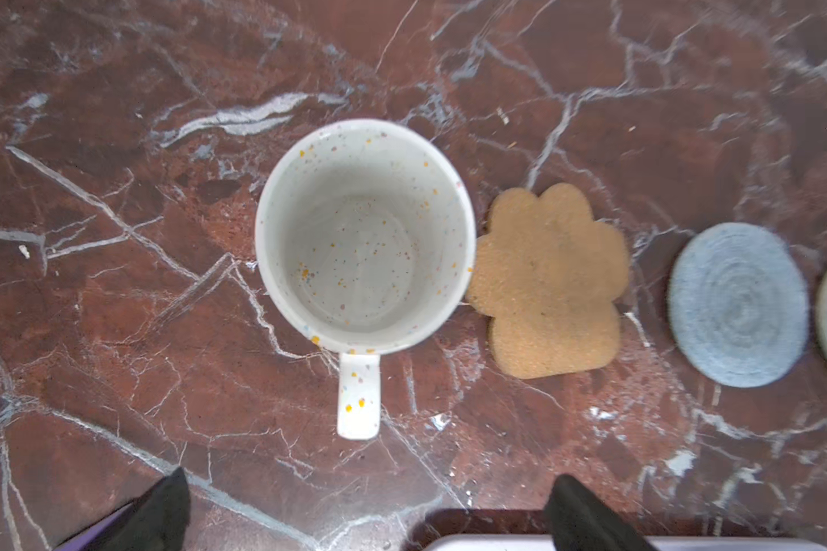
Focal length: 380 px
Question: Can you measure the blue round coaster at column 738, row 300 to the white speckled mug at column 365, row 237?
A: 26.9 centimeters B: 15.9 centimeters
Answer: A: 26.9 centimeters

